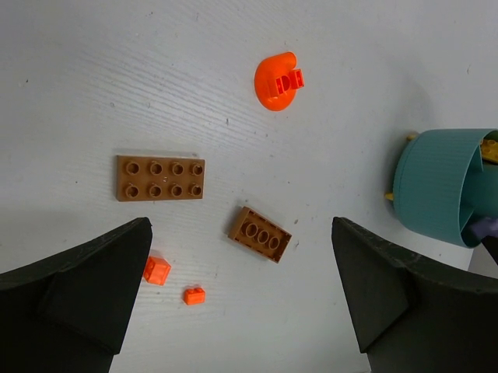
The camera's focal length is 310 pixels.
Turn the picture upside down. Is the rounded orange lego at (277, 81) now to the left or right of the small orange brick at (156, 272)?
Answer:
left
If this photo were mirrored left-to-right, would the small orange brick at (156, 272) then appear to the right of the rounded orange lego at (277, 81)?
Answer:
yes
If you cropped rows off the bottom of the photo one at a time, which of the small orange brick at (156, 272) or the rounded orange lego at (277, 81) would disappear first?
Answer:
the small orange brick
